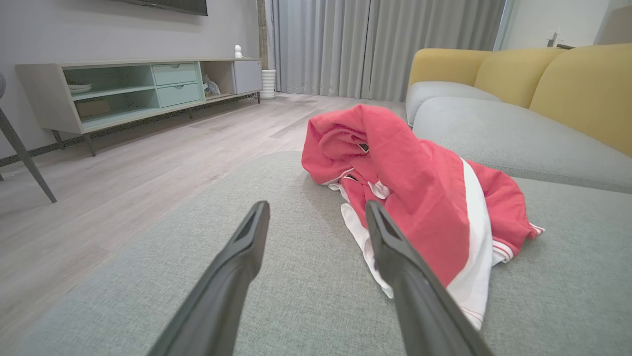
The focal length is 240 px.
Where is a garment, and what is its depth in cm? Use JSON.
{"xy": [419, 193], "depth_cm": 20.1}
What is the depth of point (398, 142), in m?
0.216
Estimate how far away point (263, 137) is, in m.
1.742
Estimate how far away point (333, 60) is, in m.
3.343
